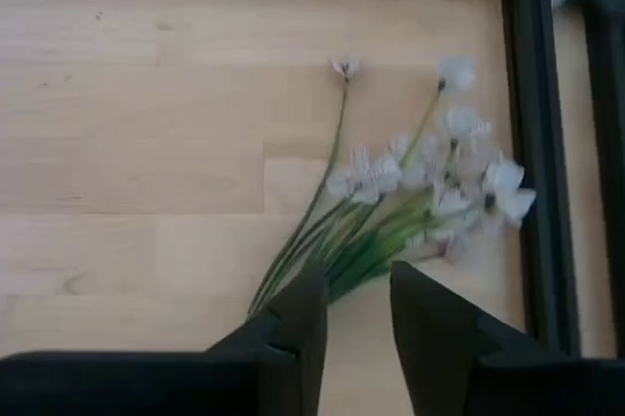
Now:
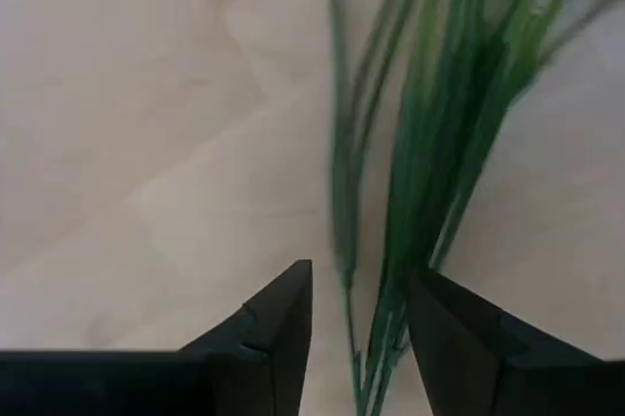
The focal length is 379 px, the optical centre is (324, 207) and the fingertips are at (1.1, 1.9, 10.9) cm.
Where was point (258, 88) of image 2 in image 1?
[260, 205]
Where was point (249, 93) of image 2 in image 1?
[254, 204]
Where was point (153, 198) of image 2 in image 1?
[167, 225]
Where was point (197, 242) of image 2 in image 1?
[178, 262]
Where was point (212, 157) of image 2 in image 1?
[214, 223]
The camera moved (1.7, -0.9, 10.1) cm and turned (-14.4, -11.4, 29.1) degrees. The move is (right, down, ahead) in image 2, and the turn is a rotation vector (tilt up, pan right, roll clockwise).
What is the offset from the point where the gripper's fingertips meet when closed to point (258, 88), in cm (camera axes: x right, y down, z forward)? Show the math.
Match in image 1: (260, 205)
Lens distortion: small
With the camera's turn undone = (260, 205) rotated by (14.4, 11.4, -29.1) degrees = (316, 125)
Parallax in x = 316 - 258 = 58 px
Pixels from centre = 316 - 324 = -8 px
Depth = (focal length × move right - pixels from centre × move ahead) / parallax = (379 × 1.7 - (-8) × 10.1) / 58 = (644.3 - (-80.8)) / 58 = 725.1 / 58 = 12.5 cm
Right of the camera = (x - centre x) × depth / focal length = (258 - 324) × 12.5 / 379 = -2.2 cm
Down from the camera = (y - centre y) × depth / focal length = (88 - 207) × 12.5 / 379 = -3.9 cm
Offset = (right, down, depth) - fingertips = (-2.2, -3.9, 12.5) - (1.1, 1.9, 10.9) = (-3.3, -5.8, 1.6) cm
Between the fingers? no
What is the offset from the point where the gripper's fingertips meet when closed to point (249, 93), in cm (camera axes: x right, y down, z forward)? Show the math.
Match in image 1: (254, 204)
Lens distortion: small
With the camera's turn undone = (254, 204) rotated by (14.4, 11.4, -29.1) degrees = (310, 128)
Parallax in x = 310 - 249 = 61 px
Pixels from centre = 310 - 324 = -14 px
Depth = (focal length × move right - pixels from centre × move ahead) / parallax = (379 × 1.7 - (-14) × 10.1) / 61 = (644.3 - (-141.4)) / 61 = 785.7 / 61 = 12.9 cm
Right of the camera = (x - centre x) × depth / focal length = (249 - 324) × 12.9 / 379 = -2.6 cm
Down from the camera = (y - centre y) × depth / focal length = (93 - 207) × 12.9 / 379 = -3.9 cm
Offset = (right, down, depth) - fingertips = (-2.6, -3.9, 12.9) - (1.1, 1.9, 10.9) = (-3.7, -5.8, 2.0) cm
Between the fingers? no
